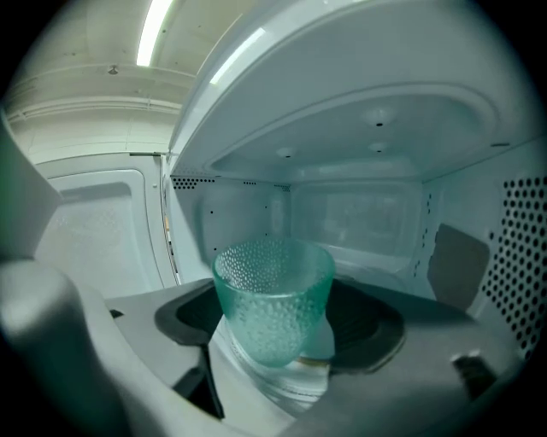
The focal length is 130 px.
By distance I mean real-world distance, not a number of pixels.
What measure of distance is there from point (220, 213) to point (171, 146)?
0.118m

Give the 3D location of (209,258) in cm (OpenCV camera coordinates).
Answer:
(-10.0, 6.5, 18.5)

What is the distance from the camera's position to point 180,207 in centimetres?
14.6

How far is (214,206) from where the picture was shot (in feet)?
0.613

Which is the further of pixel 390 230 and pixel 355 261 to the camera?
pixel 355 261

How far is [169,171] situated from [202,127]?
124 mm

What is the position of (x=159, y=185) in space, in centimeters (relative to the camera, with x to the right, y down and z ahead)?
(-14.3, -4.0, 12.9)

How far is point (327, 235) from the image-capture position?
0.926ft

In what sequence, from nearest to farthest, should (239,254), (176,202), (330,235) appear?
(239,254)
(176,202)
(330,235)

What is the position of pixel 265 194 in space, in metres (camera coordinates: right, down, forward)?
(-0.017, -0.049, 0.273)

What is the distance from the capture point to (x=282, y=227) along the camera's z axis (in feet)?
1.055

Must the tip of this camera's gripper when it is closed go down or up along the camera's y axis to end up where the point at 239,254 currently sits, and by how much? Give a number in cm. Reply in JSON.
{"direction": "up", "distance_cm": 2.4}

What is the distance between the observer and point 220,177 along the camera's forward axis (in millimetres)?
183

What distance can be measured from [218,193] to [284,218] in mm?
177

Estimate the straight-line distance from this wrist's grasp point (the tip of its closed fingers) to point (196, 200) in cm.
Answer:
13.7

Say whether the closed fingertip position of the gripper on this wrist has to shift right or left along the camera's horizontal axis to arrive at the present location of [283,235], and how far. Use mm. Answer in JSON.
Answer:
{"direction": "right", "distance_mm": 32}

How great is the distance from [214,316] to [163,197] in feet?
0.496

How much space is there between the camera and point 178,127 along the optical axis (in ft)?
0.252

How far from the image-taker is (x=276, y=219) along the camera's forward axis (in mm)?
309

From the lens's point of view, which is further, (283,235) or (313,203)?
(283,235)

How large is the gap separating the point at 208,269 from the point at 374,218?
1.018 ft

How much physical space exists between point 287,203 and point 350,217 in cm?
14.9

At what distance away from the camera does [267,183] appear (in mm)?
265

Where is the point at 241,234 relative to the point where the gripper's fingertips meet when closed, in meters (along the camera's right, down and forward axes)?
(-0.053, -0.021, 0.130)

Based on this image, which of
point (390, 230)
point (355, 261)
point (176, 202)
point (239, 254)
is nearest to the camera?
point (239, 254)

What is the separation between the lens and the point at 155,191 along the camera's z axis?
12.7 cm

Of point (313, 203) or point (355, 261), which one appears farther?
point (313, 203)
